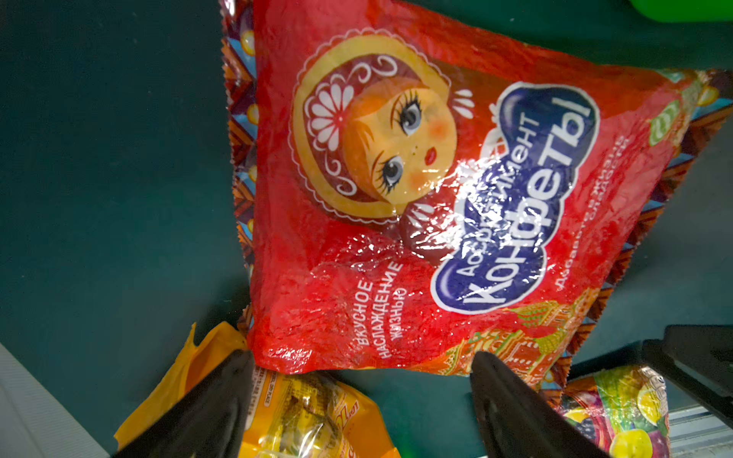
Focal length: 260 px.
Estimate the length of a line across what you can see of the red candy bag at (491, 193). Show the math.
True span ≈ 20.9 cm
Opposite edges: (258, 182), (646, 201)
Apparent span = √((646 - 258)² + (201 - 182)²) = 388 px
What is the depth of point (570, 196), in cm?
12.2
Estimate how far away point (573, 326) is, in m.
0.167
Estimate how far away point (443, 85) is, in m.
0.102
